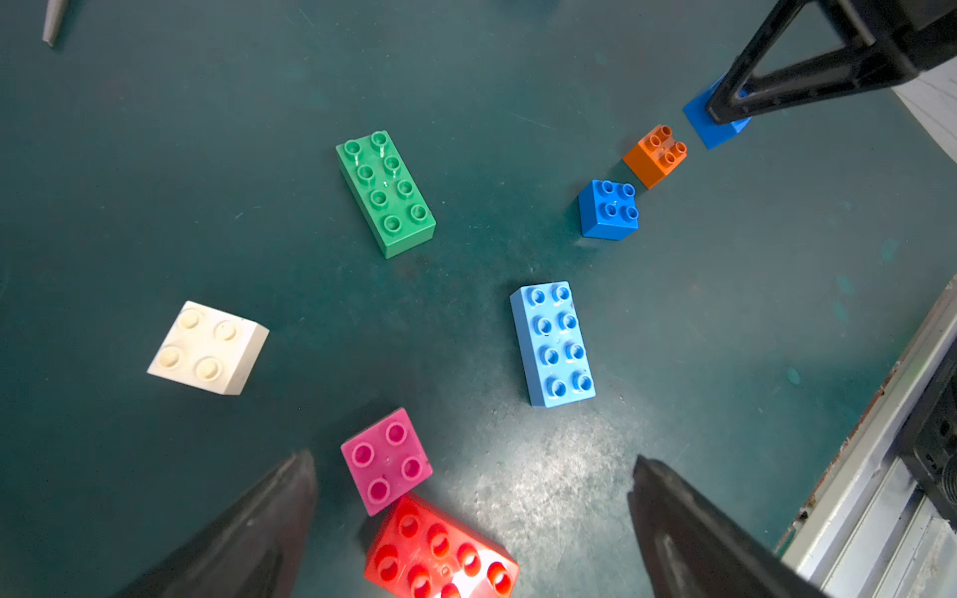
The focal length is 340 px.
### Tell me how wide the long light blue brick at pixel (554, 343) is.
(a) 3.5 centimetres
(b) 1.8 centimetres
(a) 3.5 centimetres

### Determine the distance from the cream brick at pixel (208, 348) to the red brick at pixel (440, 556).
(a) 6.1 centimetres
(b) 13.0 centimetres
(c) 2.9 centimetres
(d) 27.7 centimetres
(b) 13.0 centimetres

### Calculate the distance from the green brick at pixel (385, 192) to the pink brick at pixel (385, 461).
(a) 5.7 centimetres
(b) 12.6 centimetres
(c) 2.6 centimetres
(b) 12.6 centimetres

### Which has more distance from the camera: the green brick at pixel (385, 192) or the red brick at pixel (440, 556)?
(a) the red brick
(b) the green brick
(b) the green brick

